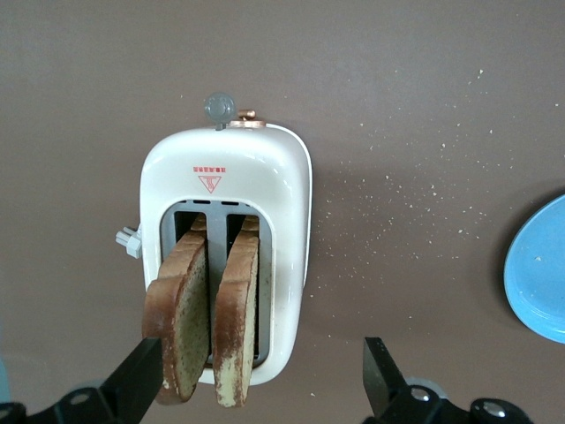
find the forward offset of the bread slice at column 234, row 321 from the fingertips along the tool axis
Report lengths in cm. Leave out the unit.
3.6
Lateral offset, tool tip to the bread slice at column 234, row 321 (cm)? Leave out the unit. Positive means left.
2.0
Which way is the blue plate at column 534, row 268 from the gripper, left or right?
right
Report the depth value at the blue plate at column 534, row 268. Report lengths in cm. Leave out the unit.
40.2
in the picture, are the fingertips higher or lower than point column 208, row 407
higher
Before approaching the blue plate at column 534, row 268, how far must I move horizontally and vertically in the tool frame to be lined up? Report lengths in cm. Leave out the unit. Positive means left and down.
(-30.5, 2.2)
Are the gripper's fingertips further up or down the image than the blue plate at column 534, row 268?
down
